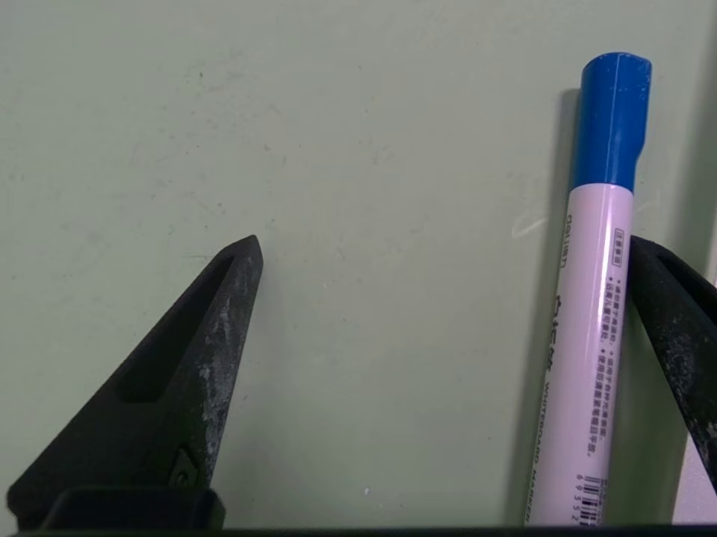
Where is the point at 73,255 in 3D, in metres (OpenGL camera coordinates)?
(-0.085, 0.004, -0.152)

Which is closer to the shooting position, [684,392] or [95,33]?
[684,392]

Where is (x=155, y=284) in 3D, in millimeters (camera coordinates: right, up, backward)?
(-58, -5, -144)

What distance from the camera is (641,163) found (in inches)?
4.79

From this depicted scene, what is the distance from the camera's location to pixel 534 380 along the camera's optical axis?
4.56 inches

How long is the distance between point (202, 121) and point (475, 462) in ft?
0.408

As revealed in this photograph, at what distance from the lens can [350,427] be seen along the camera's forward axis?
0.401 ft

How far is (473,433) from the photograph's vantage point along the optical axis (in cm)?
11.6

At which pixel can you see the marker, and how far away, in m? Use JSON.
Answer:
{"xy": [585, 328], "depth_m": 0.102}

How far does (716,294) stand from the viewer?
0.086 metres

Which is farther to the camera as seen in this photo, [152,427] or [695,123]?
[695,123]

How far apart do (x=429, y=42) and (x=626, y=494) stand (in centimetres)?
13.1

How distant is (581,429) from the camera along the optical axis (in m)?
0.098

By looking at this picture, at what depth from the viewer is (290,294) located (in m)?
0.133

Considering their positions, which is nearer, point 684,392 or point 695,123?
point 684,392

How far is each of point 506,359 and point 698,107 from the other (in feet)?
0.286

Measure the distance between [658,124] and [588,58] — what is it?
27 mm

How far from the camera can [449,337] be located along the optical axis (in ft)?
0.400
